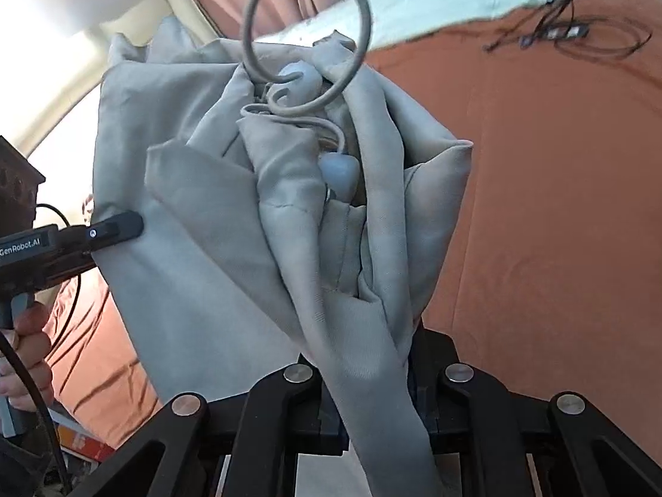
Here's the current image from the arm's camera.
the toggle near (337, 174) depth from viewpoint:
10.4 cm.
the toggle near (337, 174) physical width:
1.1 cm.
